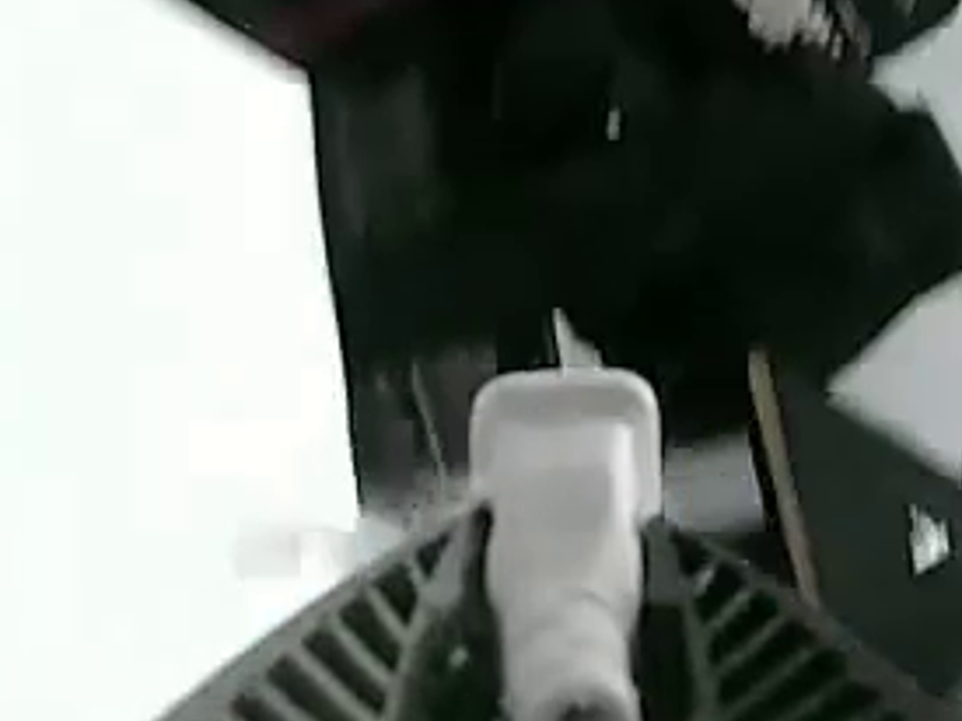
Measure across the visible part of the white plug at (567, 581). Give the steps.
Real size ≈ 1.1 cm
Opposite edges: (487, 581), (641, 581)
Size in pixels = 641 - 487 = 154 px
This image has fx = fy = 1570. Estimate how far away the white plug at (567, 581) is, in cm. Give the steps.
Depth = focal length · real size / size in pixels = 1570 · 1.1 / 154 = 11.2 cm
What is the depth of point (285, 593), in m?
0.694
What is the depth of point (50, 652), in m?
0.557
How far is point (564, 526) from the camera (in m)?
0.117
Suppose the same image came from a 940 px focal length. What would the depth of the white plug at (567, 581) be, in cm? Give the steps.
Depth = focal length · real size / size in pixels = 940 · 1.1 / 154 = 6.7 cm
